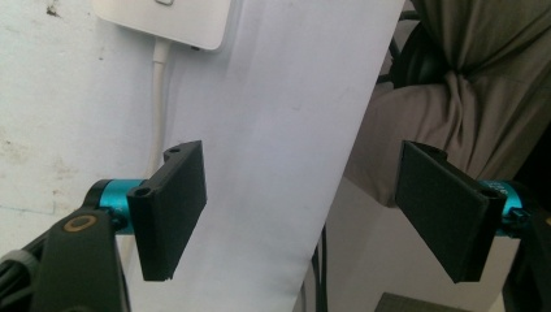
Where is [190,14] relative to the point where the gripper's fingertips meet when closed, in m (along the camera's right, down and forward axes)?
(-0.067, -0.102, 0.075)

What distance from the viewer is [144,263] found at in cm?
7.6

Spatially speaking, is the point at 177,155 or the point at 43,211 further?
the point at 43,211

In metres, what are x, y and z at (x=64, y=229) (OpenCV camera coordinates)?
(-0.048, 0.017, 0.063)

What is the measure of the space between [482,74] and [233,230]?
1.415 ft

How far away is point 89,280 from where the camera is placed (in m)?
0.049

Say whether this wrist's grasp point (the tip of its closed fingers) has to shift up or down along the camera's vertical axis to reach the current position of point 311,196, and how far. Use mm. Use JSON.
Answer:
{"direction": "down", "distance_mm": 32}

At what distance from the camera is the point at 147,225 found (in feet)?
0.238

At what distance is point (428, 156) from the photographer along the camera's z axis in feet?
0.304

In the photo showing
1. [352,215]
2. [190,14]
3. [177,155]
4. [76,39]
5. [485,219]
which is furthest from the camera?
[352,215]

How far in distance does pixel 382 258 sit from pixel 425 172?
1.215 m

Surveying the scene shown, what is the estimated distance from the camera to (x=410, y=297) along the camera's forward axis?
1.248 metres

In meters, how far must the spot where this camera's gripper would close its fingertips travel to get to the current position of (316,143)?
0.146

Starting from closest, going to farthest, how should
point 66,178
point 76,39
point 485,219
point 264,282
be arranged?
point 485,219 → point 76,39 → point 66,178 → point 264,282

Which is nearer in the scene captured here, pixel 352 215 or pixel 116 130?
pixel 116 130

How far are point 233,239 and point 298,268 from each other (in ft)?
0.248

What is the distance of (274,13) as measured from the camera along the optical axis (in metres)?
0.221

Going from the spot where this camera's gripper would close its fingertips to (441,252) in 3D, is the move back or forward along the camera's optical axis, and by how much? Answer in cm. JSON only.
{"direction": "back", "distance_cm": 2.8}

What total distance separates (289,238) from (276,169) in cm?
7.5

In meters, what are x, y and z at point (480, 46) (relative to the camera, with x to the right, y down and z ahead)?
(0.296, -0.159, 0.405)

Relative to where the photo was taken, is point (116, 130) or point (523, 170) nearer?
point (116, 130)

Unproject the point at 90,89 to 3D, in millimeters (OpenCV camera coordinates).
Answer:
(-148, -53, 223)

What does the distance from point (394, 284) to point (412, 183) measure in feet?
4.332

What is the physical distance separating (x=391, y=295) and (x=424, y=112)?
3.645 feet

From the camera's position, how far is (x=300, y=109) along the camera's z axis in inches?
9.68

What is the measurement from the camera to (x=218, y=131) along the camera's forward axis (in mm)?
244

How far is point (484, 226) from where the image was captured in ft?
0.232
